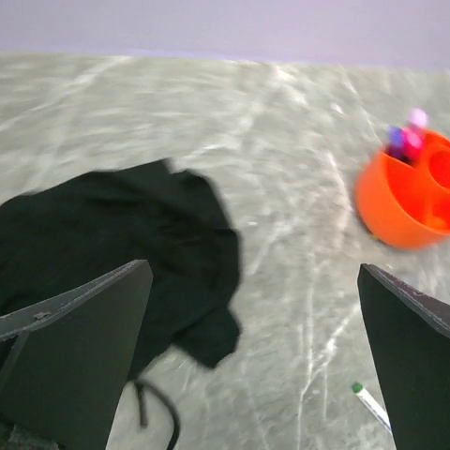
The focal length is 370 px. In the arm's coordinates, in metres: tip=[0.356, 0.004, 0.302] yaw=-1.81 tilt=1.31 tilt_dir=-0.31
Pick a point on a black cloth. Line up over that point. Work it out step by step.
Black cloth: at (111, 235)
Where the gripper would land: (201, 341)
Gap right in the picture ≈ -0.098 m
Gap up in the picture ≈ 0.092 m
Picture right, in the arm's axes = (cos(yaw), sin(yaw)) = (cos(-1.81), sin(-1.81)) = (-0.237, -0.972)
Picture up, in the arm's axes = (-sin(yaw), cos(yaw)) = (0.972, -0.237)
Move = gap right × picture right + gap up × picture up = -0.098 × (-0.237, -0.972) + 0.092 × (0.972, -0.237) = (0.113, 0.073) m
New position = tip + move = (0.356, 0.004) + (0.113, 0.073) = (0.469, 0.077) m
Distance to move = √(0.113² + 0.073²) = 0.135 m
Lined up already (within 0.02 m)? 0.135 ≥ 0.02, so no
